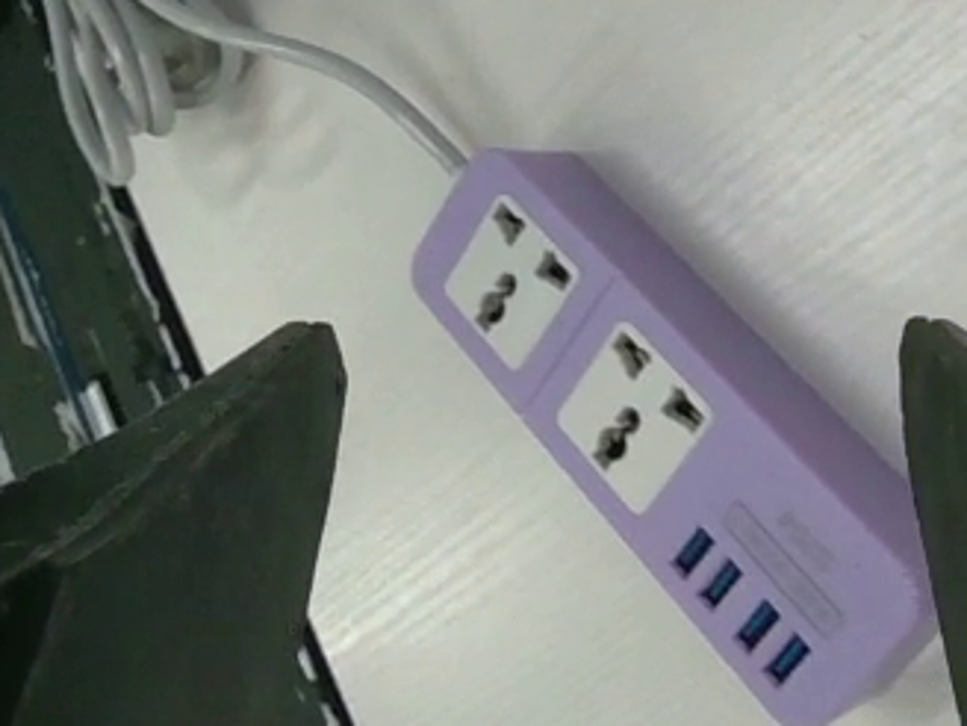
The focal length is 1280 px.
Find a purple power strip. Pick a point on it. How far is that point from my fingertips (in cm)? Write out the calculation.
Where the fingertips would meet: at (613, 343), depth: about 15.0 cm
Purple power strip: at (732, 476), depth: about 28.4 cm
Ahead = object depth - fingertip depth = 28.4 - 15.0 = 13.4 cm
Right of the fingertips: about 2.5 cm
Down from the fingertips: about 4.5 cm
Distance = sqrt(ahead^2 + right^2 + down^2) = sqrt(13.4^2 + 2.5^2 + 4.5^2) = 14.4 cm
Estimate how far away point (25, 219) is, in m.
0.51
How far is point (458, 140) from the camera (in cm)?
37.7
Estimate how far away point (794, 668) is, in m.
0.27
